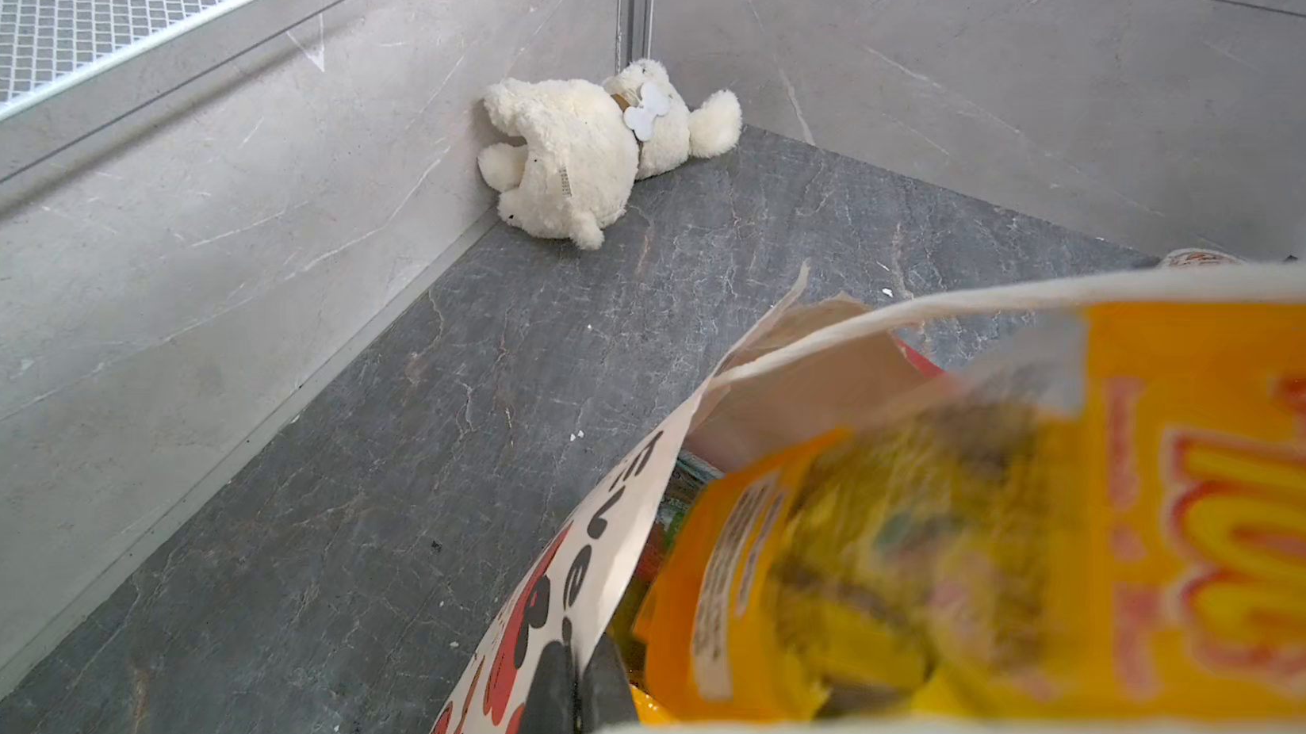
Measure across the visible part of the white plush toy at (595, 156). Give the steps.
Real span ≈ 28.6 cm
Edges: (482, 173), (738, 136)
Span in the image = sqrt((738 - 482)^2 + (173 - 136)^2) = 259 px
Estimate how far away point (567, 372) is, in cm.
46.9
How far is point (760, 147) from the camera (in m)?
0.642
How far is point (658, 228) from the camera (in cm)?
56.5
